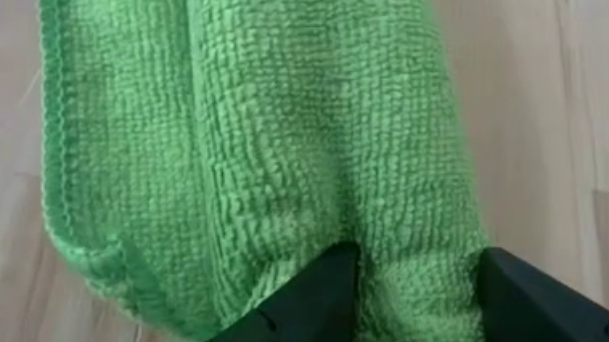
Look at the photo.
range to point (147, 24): 11.9 centimeters
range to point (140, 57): 11.7 centimeters
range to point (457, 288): 9.4 centimeters
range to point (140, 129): 11.2 centimeters
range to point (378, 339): 9.2 centimeters
